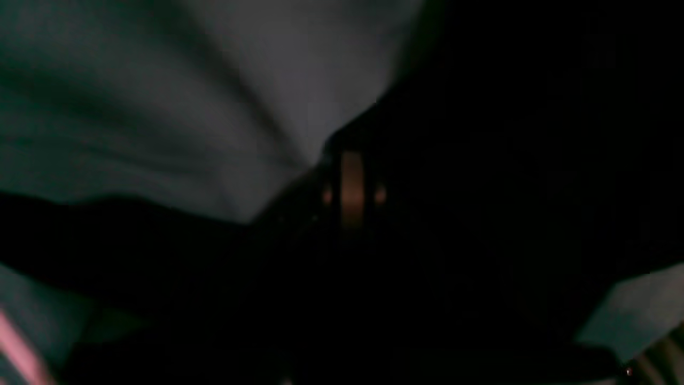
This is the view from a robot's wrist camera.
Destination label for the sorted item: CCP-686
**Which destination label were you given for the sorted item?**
The destination label is CCP-686.

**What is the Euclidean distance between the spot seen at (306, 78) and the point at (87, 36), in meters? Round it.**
0.07

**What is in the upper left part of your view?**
It looks like a piece of grey cloth with soft creases in it.

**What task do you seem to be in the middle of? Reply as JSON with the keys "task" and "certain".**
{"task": "handling or moving in close to some dark fabric", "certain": false}

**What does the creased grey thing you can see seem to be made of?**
Soft woven or knitted fabric

